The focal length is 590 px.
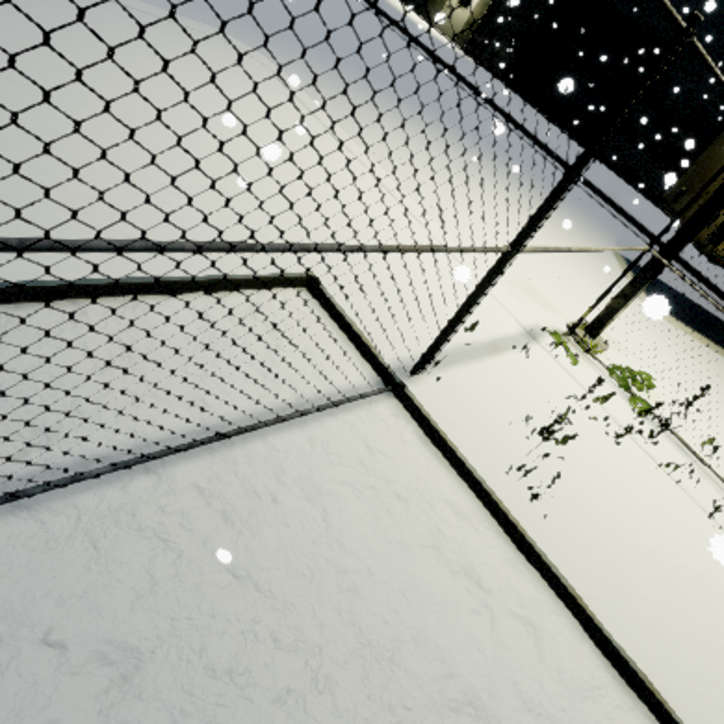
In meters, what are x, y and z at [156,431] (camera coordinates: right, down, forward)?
(-1.10, 0.37, 3.28)

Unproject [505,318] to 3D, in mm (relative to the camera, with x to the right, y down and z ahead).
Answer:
(1589, -491, 6428)

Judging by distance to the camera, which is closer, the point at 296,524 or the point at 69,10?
the point at 296,524

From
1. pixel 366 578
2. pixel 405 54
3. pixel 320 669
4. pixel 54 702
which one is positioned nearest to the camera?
pixel 54 702

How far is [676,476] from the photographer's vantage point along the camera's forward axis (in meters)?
5.74

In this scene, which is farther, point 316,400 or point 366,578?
point 316,400

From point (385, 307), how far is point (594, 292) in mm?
6057

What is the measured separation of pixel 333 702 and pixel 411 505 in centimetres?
133

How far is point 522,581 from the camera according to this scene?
3894 mm

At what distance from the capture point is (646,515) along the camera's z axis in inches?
197

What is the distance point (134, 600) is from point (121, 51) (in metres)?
5.86

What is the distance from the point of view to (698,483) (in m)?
6.33

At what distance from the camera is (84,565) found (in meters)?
2.63

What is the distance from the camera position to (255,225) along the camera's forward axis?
5.05m

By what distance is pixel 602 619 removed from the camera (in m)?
3.81

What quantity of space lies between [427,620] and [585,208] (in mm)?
13903

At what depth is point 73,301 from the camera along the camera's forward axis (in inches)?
144

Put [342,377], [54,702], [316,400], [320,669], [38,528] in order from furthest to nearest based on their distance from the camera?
[342,377] → [316,400] → [320,669] → [38,528] → [54,702]

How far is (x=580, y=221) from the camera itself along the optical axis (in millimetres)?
13409

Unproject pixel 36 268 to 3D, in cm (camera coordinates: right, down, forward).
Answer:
(-186, -55, 347)

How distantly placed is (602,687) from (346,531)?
1.82m

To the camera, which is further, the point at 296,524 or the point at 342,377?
the point at 342,377

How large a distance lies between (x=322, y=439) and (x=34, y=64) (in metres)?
4.19
